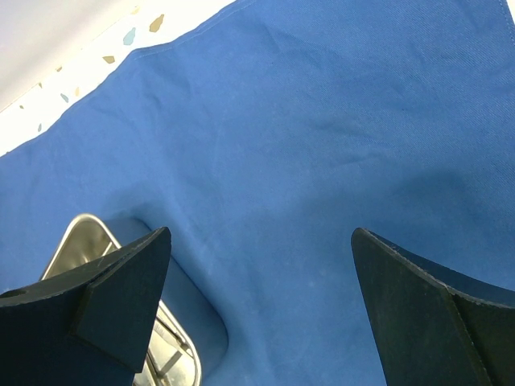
The cloth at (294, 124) is on the left or the right of the end effector?
Right
In gripper-forward terms, how far away is the cloth from the tips? Report lengths in mm.
83 millimetres
